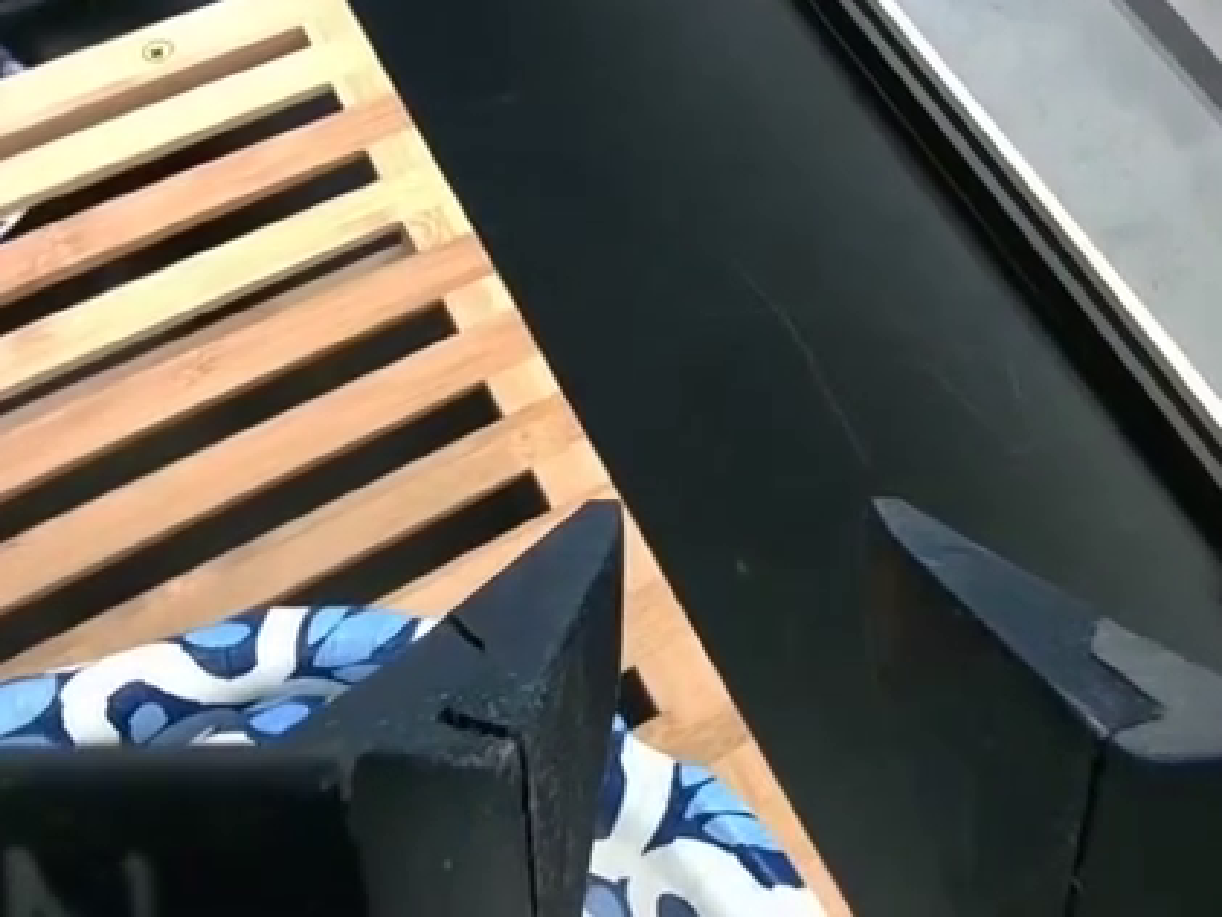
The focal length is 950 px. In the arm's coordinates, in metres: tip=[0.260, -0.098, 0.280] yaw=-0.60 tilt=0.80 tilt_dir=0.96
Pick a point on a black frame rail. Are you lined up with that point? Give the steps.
Black frame rail: at (1060, 309)
Going straight down, the gripper lands at: (716, 694)
Offset right in the image ≈ 0.172 m
Offset up in the image ≈ 0.197 m
Image right, in the arm's axes = (cos(yaw), sin(yaw)) = (cos(-0.60), sin(-0.60)) = (0.825, -0.565)
Image up, in the arm's axes = (-sin(yaw), cos(yaw)) = (0.565, 0.825)
Move = offset right × image right + offset up × image up = 0.172 × (0.825, -0.565) + 0.197 × (0.565, 0.825) = (0.253, 0.065) m
Target = tip + move = (0.260, -0.098) + (0.253, 0.065) = (0.513, -0.033) m
Distance to move = √(0.253² + 0.065²) = 0.261 m
Lined up (within 0.02 m)? 0.261 ≥ 0.02, so no
